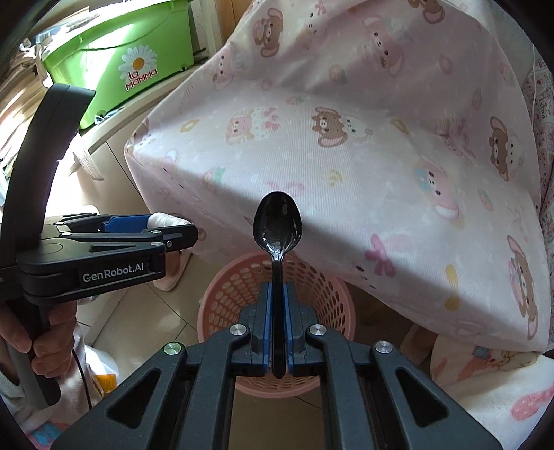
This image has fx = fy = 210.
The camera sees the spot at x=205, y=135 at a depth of 21.2 centimetres.
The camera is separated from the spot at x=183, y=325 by 49.9 centimetres.
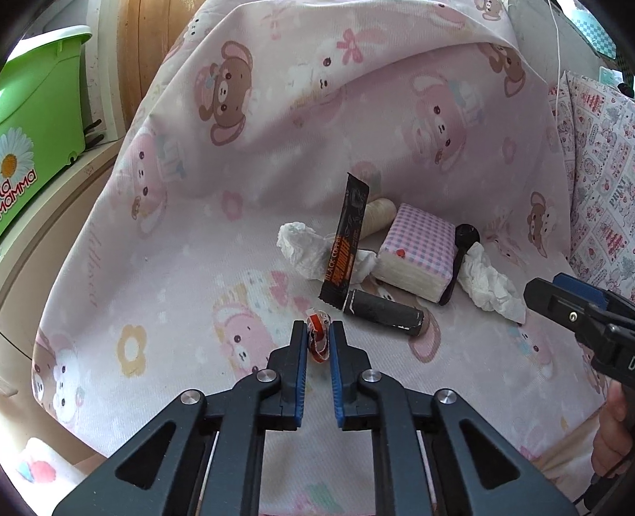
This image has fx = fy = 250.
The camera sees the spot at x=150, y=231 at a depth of 15.6 centimetres.
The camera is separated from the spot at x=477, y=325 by 14.8 centimetres.
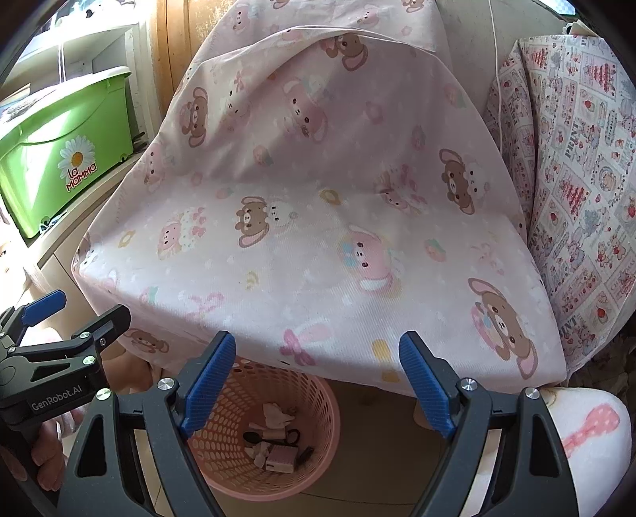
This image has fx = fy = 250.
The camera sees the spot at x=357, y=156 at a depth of 27.0 centimetres.
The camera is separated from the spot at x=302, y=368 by 15.3 centimetres.
